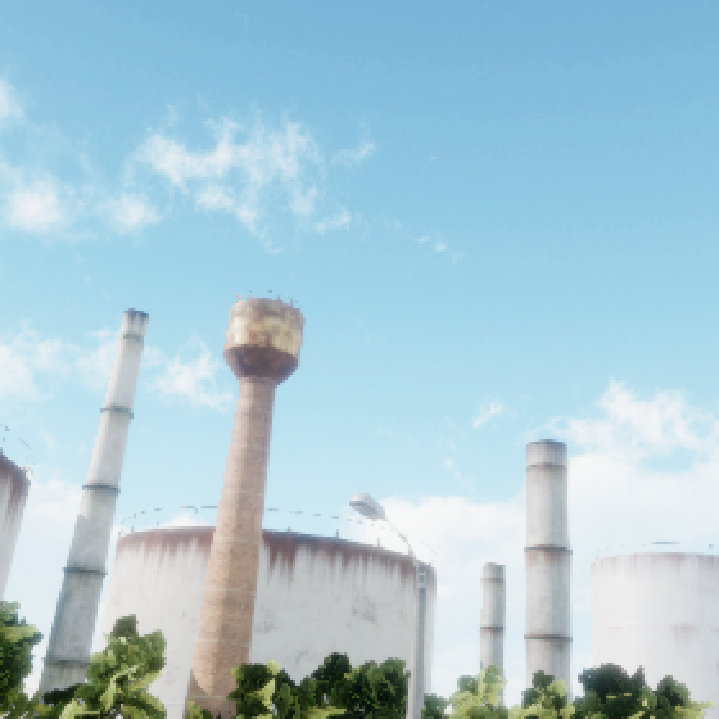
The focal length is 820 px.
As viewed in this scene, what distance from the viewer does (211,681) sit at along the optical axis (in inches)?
2607

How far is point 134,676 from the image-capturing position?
31.2 m

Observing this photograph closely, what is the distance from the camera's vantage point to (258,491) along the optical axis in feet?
243

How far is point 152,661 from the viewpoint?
3172 centimetres

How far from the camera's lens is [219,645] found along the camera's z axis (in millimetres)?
67456

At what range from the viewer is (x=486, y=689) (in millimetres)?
43778

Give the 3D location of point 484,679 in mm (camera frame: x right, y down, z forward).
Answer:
(6808, 17692, 43989)

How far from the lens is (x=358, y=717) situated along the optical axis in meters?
39.6

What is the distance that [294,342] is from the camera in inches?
3135

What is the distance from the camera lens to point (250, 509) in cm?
7287
